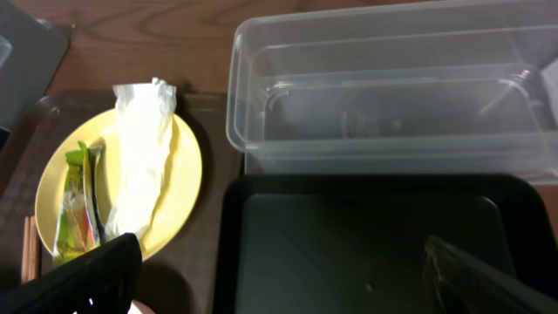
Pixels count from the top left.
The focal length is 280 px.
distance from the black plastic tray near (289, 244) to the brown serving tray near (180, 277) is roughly 11.1cm
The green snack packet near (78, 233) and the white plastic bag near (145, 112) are 14.1cm apart.
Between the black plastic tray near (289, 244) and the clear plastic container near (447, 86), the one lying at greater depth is the clear plastic container.
